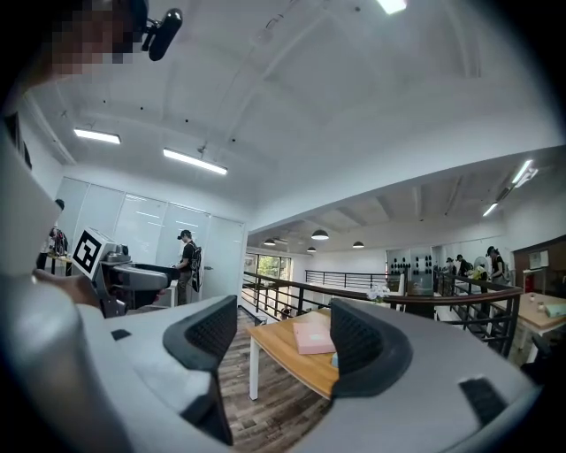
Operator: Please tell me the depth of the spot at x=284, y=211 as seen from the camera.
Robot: The camera is 2.56m from the spot at x=284, y=211.
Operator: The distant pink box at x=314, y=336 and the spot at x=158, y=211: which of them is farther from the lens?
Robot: Probably the spot at x=158, y=211.
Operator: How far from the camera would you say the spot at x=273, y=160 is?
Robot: 2.98m, roughly.
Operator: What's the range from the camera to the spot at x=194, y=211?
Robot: Its depth is about 2.90m.
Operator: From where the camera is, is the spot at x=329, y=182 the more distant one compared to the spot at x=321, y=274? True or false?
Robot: False.
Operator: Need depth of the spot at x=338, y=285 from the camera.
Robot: Roughly 6.92m from the viewpoint.
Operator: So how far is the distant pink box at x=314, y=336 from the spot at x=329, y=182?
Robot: roughly 1.84m
